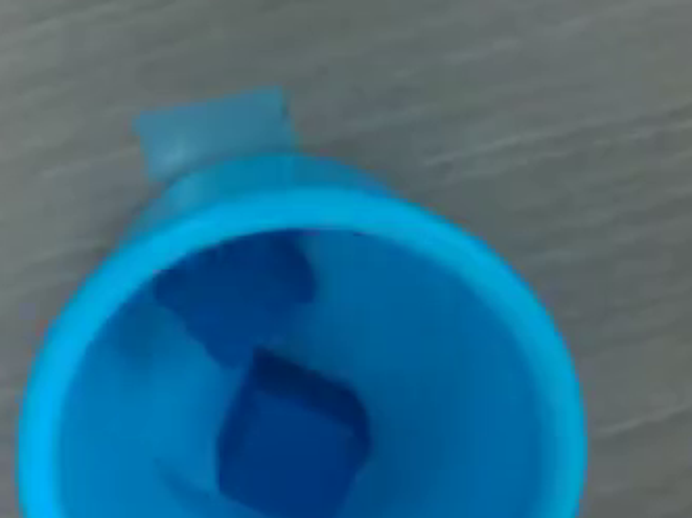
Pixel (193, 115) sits 0.279 m from the camera.
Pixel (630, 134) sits 0.293 m from the camera.
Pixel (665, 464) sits 0.318 m from the camera.
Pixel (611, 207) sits 0.298 m from the camera.
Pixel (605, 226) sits 0.299 m from the camera.
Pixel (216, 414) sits 0.294 m from the camera.
